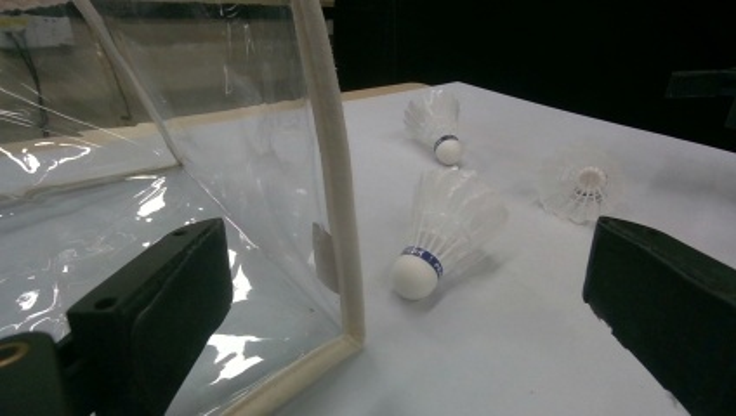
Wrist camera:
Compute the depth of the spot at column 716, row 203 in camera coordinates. 353 mm
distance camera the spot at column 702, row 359 63 mm
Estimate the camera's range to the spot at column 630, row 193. 359 mm
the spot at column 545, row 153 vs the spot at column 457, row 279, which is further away The spot at column 545, row 153
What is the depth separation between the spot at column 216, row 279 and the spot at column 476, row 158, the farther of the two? 317 mm
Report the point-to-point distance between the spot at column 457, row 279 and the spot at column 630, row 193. 242 mm
